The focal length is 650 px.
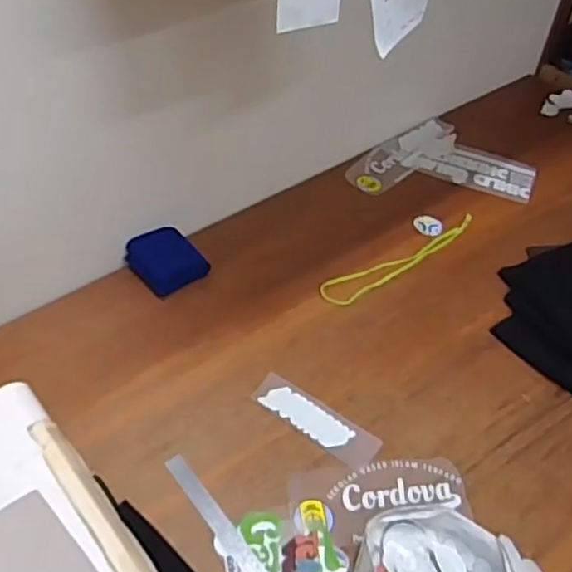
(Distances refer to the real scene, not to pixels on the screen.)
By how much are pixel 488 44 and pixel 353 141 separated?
1.605 feet

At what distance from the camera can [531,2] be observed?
160.2cm

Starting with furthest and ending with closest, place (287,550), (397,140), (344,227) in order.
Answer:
(397,140) > (344,227) > (287,550)

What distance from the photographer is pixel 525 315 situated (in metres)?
1.147

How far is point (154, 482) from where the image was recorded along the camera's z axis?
89.4 cm

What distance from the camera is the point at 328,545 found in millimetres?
853

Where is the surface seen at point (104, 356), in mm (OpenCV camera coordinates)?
(-288, 112, 1036)

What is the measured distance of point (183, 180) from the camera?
117.0 cm

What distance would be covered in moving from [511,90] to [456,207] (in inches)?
21.41

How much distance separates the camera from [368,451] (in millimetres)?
947

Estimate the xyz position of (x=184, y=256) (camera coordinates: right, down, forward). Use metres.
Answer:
(-0.177, -0.051, 1.145)

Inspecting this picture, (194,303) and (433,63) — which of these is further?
(433,63)

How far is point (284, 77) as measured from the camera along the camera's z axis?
1.191 metres

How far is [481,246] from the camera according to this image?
125.0 cm

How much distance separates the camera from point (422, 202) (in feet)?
4.442

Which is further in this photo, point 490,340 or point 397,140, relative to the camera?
point 397,140

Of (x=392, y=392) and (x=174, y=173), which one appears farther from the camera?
(x=174, y=173)

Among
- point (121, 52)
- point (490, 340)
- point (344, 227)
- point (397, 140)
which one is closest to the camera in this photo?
point (121, 52)

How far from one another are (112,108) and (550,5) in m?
1.191

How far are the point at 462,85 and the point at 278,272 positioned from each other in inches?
30.23

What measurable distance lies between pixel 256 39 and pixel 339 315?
490mm

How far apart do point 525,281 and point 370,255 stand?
28.0cm

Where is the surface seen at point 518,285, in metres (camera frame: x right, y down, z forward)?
(0.419, -0.002, 1.184)
